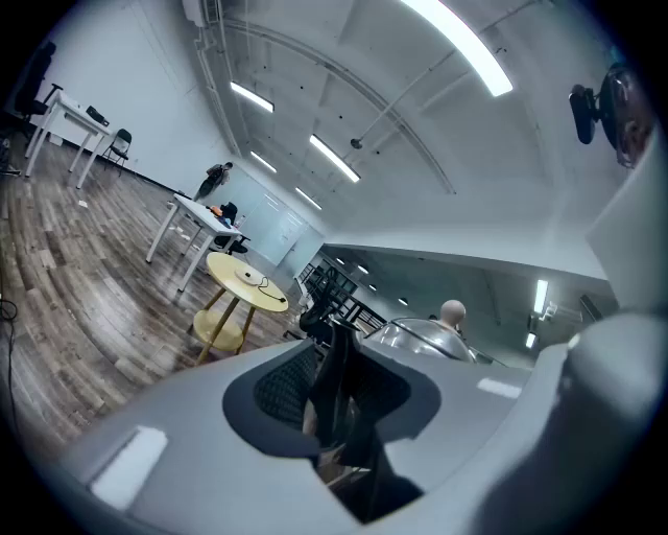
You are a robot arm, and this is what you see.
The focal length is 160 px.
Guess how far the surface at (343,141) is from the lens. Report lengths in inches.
121.7 inches

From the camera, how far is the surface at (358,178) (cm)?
271.3 centimetres

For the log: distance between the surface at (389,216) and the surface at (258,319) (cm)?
359.7 centimetres

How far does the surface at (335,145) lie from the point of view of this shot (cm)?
337.8 centimetres

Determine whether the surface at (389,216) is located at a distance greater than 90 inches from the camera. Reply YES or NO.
YES

